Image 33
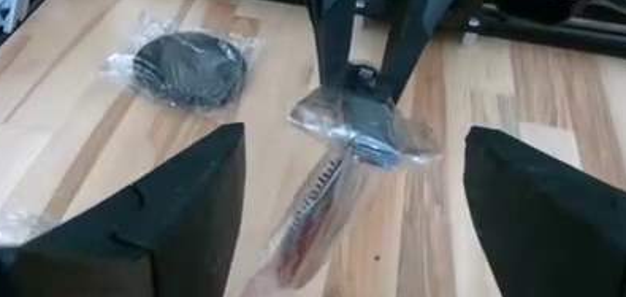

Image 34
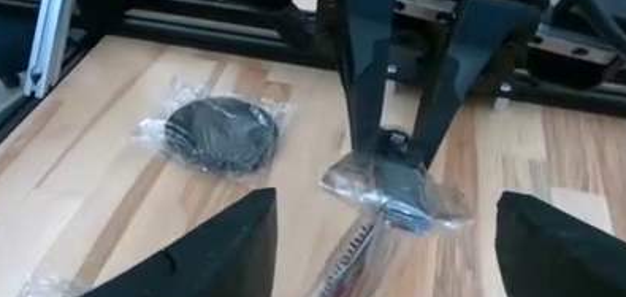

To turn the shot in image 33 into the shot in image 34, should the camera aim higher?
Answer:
Yes
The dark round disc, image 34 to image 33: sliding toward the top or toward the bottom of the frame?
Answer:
Toward the top
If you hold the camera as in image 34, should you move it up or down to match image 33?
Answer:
Down
